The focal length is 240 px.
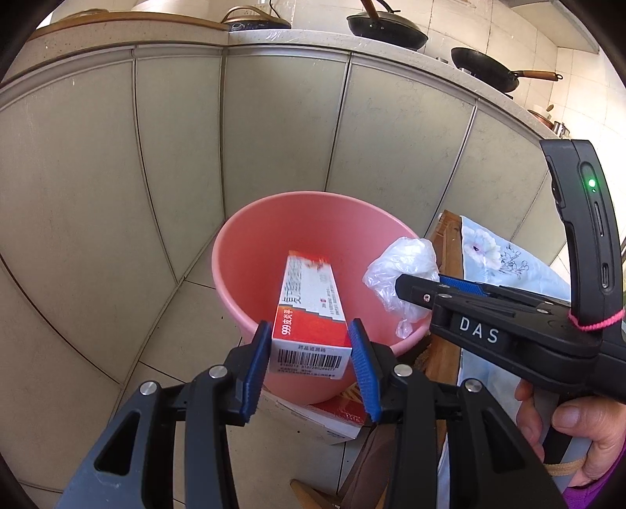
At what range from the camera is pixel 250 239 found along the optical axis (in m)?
0.262

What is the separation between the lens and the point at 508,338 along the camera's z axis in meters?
0.064

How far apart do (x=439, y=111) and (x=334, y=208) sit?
1.807 ft

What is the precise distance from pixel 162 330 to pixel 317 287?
0.650 meters

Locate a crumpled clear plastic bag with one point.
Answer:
(403, 269)

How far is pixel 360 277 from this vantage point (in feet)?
1.143

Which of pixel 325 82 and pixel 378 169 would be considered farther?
pixel 378 169

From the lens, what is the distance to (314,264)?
0.642ft

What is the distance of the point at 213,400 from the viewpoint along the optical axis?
62 mm

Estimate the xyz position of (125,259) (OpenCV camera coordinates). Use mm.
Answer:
(-407, -13, 412)

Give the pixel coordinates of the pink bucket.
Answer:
[234,282]

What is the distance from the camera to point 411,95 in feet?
1.689

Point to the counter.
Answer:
(297, 37)

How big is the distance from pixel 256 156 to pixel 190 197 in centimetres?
25.6

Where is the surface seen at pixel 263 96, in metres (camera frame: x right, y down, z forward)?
(-0.146, -0.509, 0.585)

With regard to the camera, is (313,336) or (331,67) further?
(331,67)

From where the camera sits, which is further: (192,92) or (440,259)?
(192,92)

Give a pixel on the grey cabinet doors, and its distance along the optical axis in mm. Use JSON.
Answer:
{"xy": [176, 156], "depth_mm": 501}

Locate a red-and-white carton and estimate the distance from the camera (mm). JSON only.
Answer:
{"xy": [308, 309], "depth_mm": 138}

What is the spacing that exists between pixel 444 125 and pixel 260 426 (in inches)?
37.84

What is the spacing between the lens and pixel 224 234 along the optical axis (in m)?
0.218

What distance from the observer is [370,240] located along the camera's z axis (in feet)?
1.026
